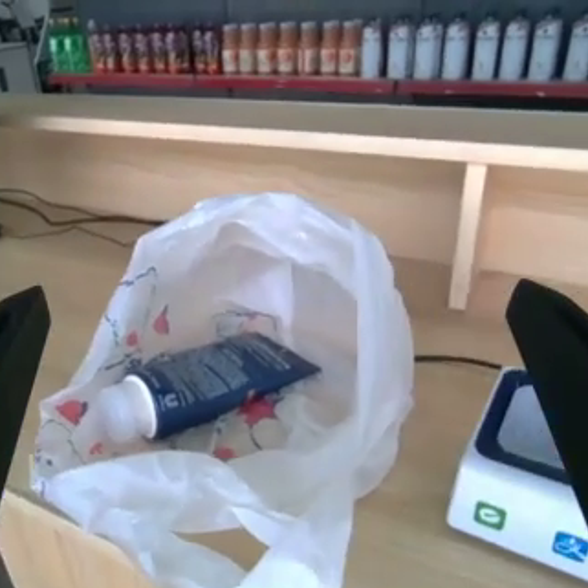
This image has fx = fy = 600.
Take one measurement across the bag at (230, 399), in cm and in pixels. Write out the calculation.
Actual size ≈ 29.0 cm
Edge pixels: (155, 581), (311, 206)
Size in the image = √((311 - 155)² + (581 - 206)²) = 406 px
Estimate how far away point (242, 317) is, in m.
0.532
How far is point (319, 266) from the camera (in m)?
0.493
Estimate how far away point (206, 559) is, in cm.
33.4
